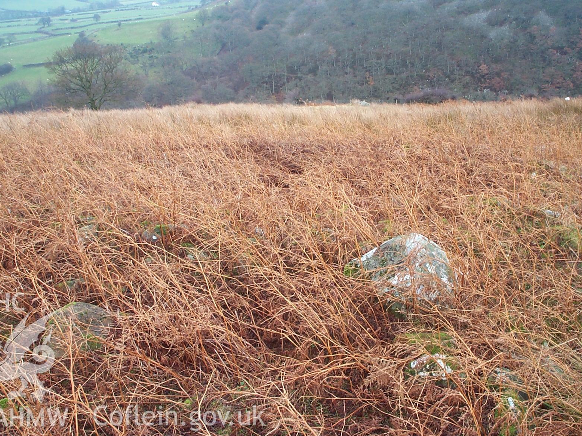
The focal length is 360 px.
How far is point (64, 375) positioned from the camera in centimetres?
183

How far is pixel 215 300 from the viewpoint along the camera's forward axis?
2271mm

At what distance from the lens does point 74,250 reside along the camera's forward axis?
2.52m

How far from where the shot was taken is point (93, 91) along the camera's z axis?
1433cm

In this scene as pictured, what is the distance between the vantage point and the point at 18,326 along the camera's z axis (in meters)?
2.06

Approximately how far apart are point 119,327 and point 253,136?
440 centimetres

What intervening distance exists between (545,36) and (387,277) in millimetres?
50709

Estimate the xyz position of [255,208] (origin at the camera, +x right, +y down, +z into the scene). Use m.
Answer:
(-0.31, -0.09, 3.14)

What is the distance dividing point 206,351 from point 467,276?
1645 millimetres

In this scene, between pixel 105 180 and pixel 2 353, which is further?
pixel 105 180

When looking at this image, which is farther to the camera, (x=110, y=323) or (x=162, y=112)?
(x=162, y=112)

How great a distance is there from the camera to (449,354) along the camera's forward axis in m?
1.87

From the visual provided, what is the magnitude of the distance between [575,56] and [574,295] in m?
46.1

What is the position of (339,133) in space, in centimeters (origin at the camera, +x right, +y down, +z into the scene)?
(82, -144, 614)

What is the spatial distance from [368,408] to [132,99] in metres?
19.4

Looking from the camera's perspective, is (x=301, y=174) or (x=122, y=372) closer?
(x=122, y=372)

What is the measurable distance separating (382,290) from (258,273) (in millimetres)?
813

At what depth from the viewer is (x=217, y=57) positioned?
1953 inches

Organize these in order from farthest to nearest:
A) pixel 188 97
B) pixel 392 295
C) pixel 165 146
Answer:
pixel 188 97
pixel 165 146
pixel 392 295

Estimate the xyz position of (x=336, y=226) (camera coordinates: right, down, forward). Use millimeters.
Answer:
(377, 69, 2972)

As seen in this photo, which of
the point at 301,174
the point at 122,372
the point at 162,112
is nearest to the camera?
the point at 122,372

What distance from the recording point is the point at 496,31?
4335 centimetres

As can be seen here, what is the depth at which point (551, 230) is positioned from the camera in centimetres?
299
